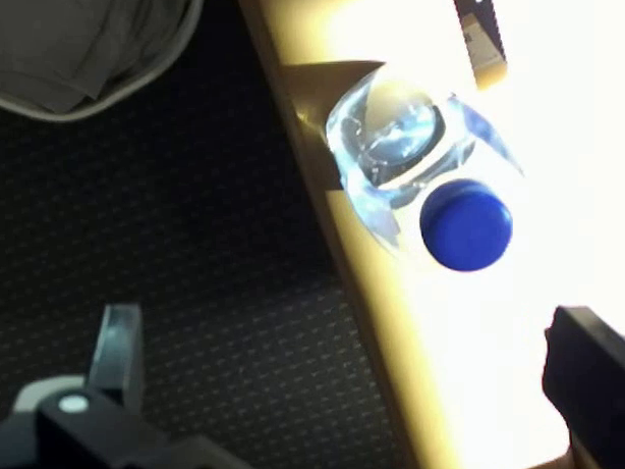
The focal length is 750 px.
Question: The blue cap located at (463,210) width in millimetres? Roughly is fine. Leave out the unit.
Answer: 30

